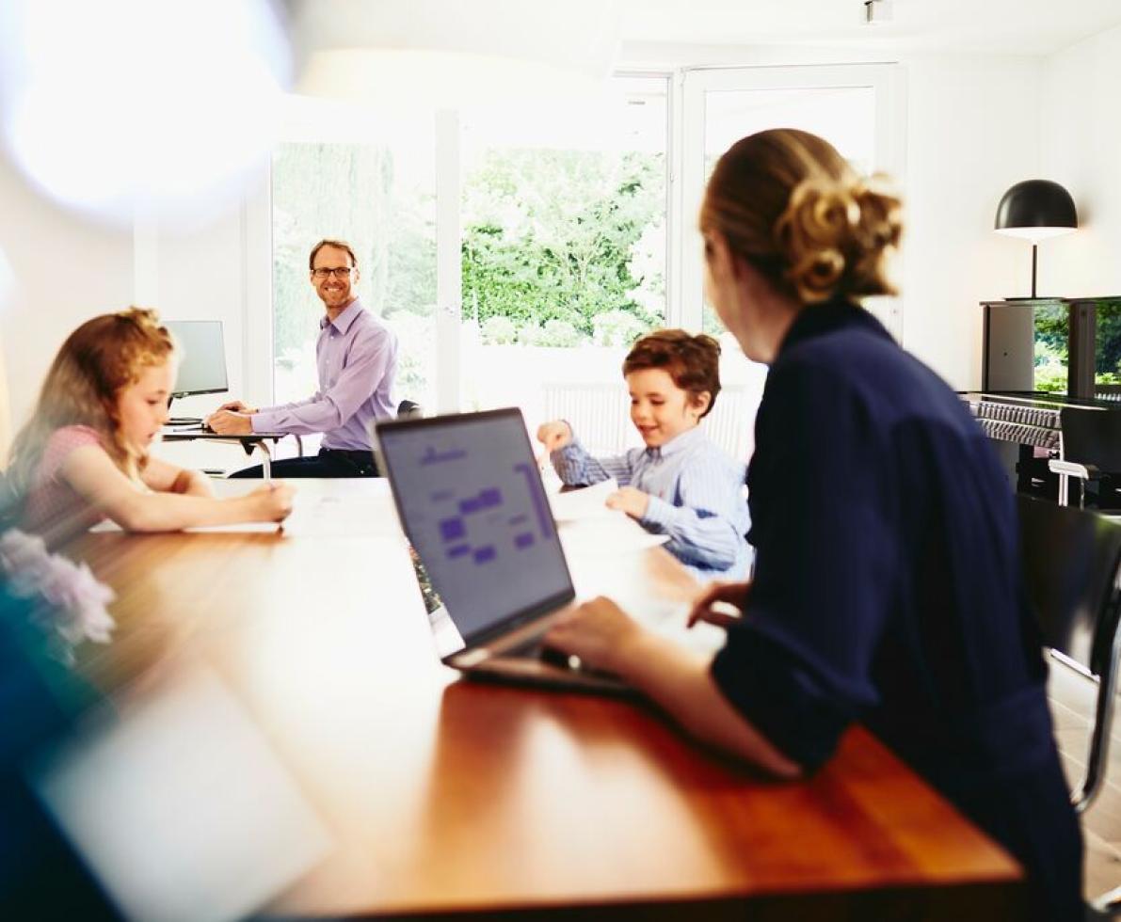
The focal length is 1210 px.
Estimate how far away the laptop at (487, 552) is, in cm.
132.9
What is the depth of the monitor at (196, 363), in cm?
512.9
